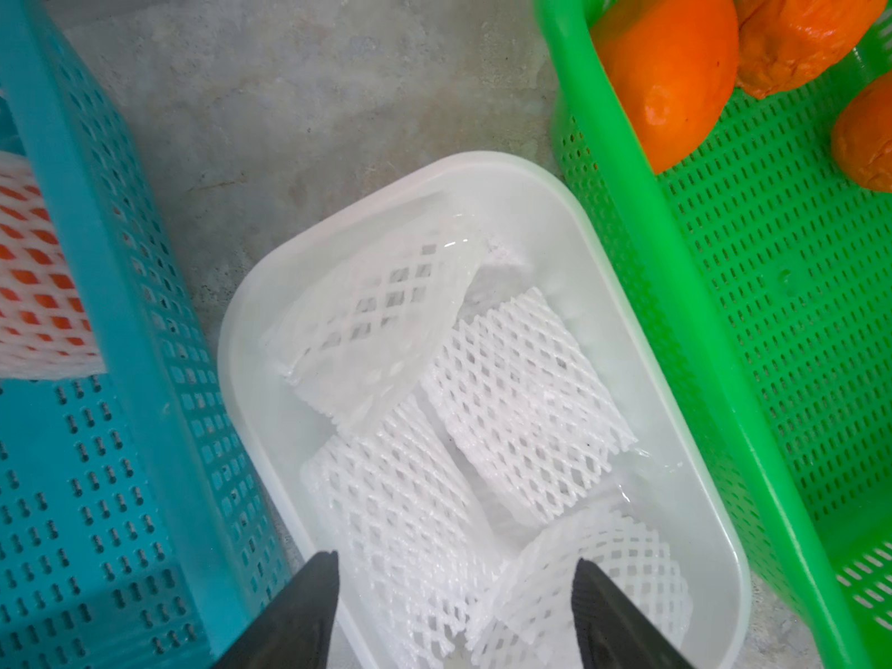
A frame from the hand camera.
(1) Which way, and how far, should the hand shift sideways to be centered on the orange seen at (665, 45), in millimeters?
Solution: Roughly 83 mm right.
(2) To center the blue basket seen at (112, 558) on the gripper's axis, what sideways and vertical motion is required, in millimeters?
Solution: Move 179 mm left and 88 mm down.
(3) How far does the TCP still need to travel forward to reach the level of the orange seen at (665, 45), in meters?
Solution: About 0.124 m along the axis.
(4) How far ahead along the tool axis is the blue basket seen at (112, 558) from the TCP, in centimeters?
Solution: Estimated 6.4 cm.
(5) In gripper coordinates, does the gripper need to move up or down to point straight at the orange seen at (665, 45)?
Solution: Move up.
